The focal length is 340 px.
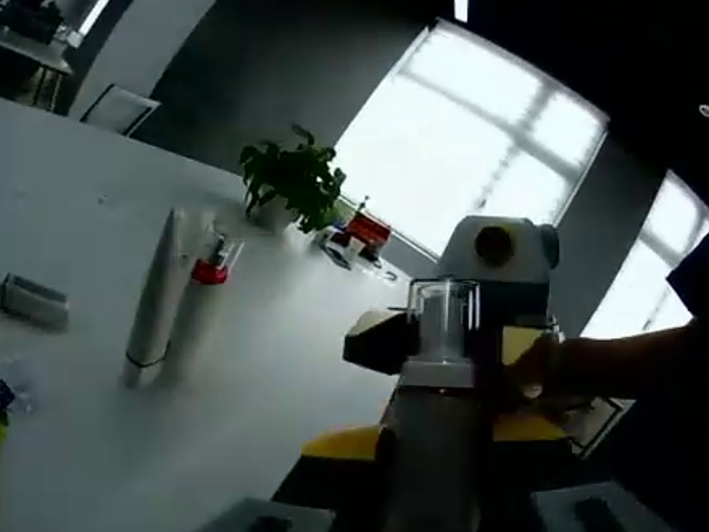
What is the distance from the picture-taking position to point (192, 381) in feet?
1.084

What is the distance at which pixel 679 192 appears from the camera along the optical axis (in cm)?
186.1

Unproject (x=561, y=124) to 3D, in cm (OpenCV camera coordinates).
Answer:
(162.3, -115.0, 219.4)

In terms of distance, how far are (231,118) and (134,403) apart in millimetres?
3078

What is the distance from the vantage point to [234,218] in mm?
984

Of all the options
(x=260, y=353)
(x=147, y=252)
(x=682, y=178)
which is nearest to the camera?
(x=260, y=353)

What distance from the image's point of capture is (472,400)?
0.317 ft

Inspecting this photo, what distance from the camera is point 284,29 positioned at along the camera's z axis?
8.684ft

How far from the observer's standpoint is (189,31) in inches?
86.79

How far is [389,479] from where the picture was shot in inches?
3.31

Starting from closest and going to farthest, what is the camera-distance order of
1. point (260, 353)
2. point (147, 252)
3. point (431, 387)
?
point (431, 387), point (260, 353), point (147, 252)

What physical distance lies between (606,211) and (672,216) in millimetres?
735

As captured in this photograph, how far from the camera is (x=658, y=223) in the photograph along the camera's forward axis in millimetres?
1952

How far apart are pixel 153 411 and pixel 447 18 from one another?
323.1 centimetres

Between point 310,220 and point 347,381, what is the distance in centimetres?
74.1

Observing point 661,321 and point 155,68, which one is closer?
point 661,321

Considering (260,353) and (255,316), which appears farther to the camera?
(255,316)

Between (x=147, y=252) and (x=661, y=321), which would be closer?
(x=147, y=252)

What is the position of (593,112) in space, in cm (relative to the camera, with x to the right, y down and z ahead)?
(192.6, -129.5, 208.7)

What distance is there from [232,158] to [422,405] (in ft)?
10.133

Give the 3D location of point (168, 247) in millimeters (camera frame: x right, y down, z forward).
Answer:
(-142, -13, 229)

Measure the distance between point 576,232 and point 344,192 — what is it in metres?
1.846

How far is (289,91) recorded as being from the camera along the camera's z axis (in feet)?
8.744
